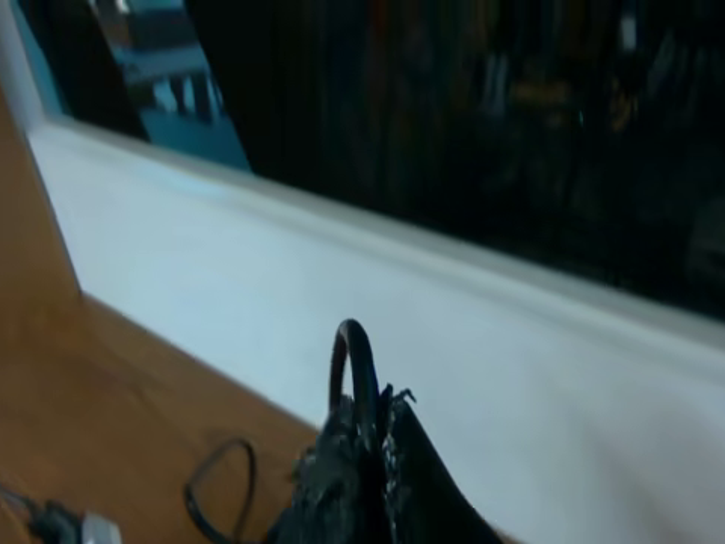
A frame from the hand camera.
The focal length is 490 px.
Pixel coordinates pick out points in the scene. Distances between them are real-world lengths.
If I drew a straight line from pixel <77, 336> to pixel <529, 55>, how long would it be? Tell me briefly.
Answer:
approx 0.931 meters
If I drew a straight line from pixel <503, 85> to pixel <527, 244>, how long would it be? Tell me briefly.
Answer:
approx 0.164 meters
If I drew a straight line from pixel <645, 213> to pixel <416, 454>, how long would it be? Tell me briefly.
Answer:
approx 0.452 meters
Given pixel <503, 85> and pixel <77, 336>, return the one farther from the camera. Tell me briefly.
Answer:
Pixel <77, 336>, by depth.
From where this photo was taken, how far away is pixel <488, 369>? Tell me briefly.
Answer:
Approximately 0.536 meters.
